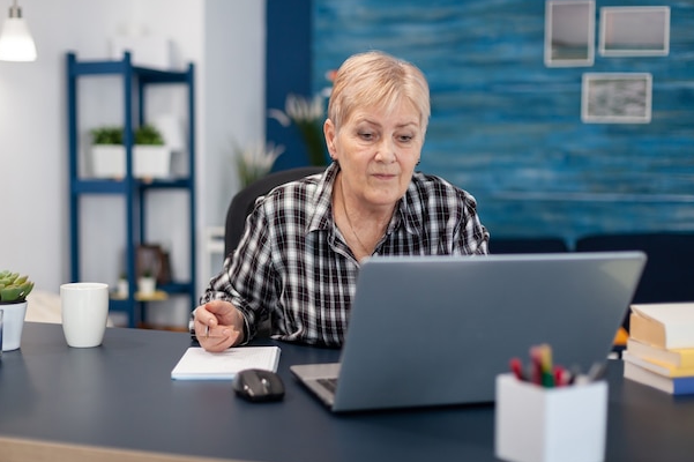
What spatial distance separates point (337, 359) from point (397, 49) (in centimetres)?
349

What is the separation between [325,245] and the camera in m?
1.83

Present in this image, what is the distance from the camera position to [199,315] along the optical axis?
1590mm

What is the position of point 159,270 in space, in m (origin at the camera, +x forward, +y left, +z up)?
(4.58, 0.92, -0.20)

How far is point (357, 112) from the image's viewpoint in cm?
171

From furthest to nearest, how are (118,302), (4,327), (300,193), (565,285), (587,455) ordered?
(118,302) → (300,193) → (4,327) → (565,285) → (587,455)

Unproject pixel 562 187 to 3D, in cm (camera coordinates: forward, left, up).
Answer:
(458, -107, 21)

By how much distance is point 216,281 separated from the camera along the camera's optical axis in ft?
6.09

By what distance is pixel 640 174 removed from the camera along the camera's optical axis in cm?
450

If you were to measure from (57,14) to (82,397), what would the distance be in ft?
11.0

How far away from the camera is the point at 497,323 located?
115cm

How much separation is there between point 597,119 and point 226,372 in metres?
3.51

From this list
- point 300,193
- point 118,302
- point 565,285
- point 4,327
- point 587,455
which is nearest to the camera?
point 587,455

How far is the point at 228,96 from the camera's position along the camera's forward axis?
15.8ft

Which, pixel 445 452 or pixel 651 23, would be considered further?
pixel 651 23

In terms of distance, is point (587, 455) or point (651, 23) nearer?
point (587, 455)

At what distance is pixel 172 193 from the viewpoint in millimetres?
4715

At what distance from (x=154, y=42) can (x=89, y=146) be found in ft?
1.94

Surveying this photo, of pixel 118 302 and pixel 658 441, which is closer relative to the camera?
pixel 658 441

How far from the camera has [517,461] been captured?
98cm

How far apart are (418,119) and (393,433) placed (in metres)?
0.74

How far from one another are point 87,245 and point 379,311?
11.9ft

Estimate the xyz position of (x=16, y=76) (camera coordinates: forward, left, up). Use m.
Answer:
(4.00, 1.42, 0.66)
